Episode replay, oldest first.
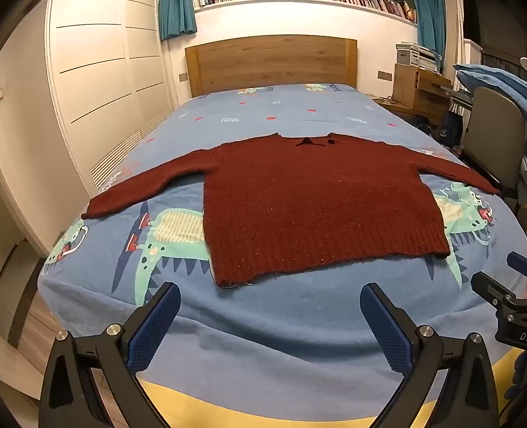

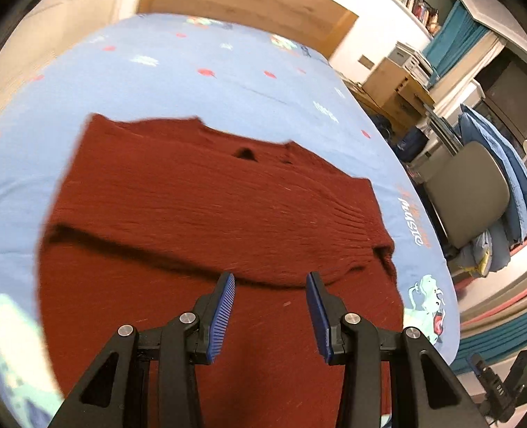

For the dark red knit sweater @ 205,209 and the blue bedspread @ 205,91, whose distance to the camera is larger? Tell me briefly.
Farther: the blue bedspread
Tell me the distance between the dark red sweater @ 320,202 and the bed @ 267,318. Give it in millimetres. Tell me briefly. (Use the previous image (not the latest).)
My estimate is 227 mm.
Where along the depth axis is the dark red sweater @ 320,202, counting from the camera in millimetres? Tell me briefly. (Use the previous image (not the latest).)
Its depth is about 384 mm.
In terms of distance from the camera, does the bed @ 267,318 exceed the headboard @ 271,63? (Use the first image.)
No.
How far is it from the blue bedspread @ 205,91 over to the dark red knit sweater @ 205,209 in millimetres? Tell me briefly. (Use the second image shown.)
roughly 358 mm
